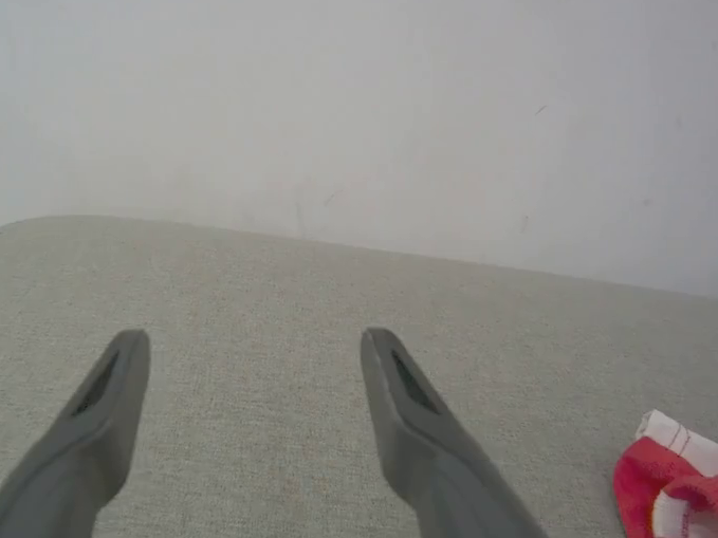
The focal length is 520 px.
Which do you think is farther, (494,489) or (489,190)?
(489,190)

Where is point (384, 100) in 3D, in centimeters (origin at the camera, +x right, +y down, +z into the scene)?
(2.6, -17.9, 56.6)

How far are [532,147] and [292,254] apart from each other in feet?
1.045

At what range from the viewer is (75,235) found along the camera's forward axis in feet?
1.381

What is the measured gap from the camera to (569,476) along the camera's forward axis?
0.262 metres

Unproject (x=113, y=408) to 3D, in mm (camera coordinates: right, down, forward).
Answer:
(-39, 22, 78)

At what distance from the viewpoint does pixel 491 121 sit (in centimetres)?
58.3

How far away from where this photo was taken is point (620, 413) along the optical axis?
1.013 feet

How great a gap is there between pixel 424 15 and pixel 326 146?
16.3 centimetres

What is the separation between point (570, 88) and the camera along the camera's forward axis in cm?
57.1

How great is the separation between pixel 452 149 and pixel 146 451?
47.1cm

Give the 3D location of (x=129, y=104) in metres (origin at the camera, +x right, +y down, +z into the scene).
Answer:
(-0.255, -0.185, 0.551)

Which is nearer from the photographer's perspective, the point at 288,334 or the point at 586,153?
the point at 288,334

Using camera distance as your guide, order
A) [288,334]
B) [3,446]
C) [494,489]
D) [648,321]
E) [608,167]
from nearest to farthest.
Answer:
[494,489]
[3,446]
[288,334]
[648,321]
[608,167]

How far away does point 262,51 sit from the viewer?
53.3cm

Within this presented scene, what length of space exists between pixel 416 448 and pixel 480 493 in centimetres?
1.2

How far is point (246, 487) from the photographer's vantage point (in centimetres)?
22.4

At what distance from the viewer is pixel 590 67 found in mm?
561

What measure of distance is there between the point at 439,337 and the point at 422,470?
27.3 cm

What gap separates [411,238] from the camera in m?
0.652

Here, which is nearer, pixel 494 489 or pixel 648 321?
pixel 494 489

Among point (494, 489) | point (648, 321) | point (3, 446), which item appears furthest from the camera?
point (648, 321)

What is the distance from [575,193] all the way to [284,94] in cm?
34.6
